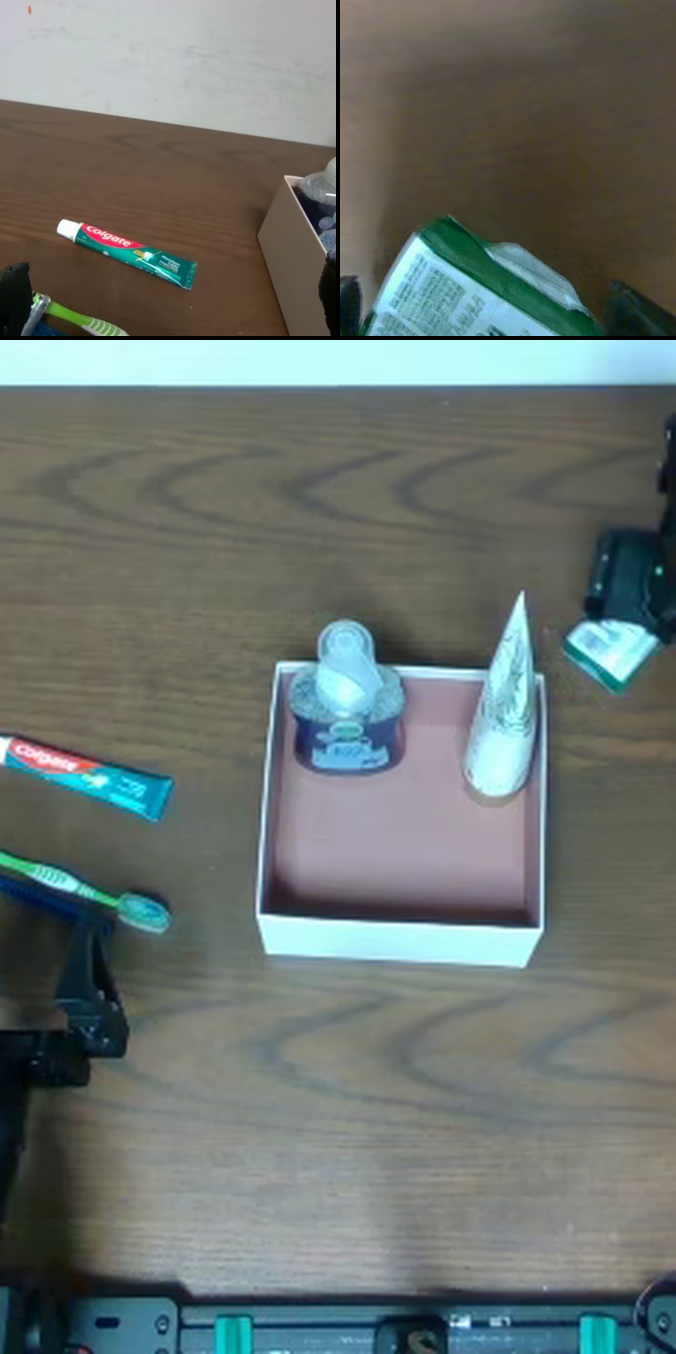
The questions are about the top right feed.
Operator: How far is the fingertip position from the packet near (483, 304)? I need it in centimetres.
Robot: approximately 2.4 cm
